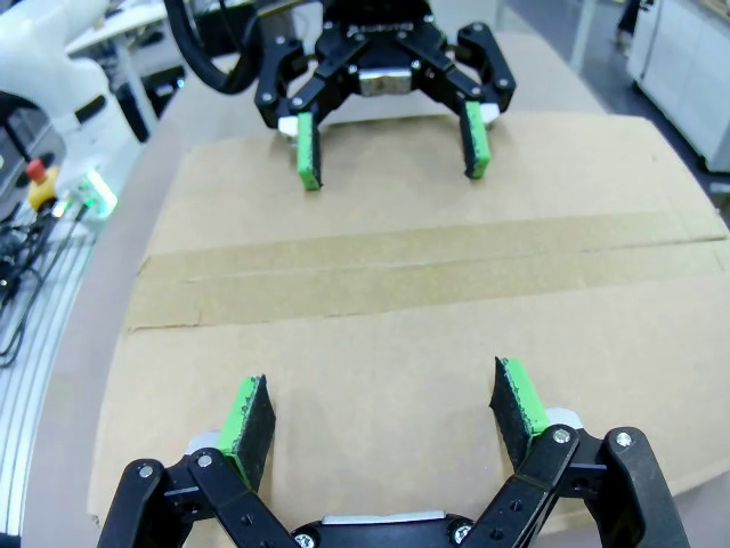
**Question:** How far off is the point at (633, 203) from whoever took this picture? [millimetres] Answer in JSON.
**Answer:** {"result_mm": 195}

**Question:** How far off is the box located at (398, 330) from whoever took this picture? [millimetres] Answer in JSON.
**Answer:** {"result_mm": 168}

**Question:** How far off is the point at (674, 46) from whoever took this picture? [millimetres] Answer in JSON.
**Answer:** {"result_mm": 1307}

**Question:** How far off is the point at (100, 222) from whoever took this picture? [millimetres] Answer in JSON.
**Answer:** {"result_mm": 588}

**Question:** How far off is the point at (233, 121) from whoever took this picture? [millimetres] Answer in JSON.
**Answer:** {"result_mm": 480}

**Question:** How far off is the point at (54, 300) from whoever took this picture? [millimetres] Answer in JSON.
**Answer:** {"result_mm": 511}

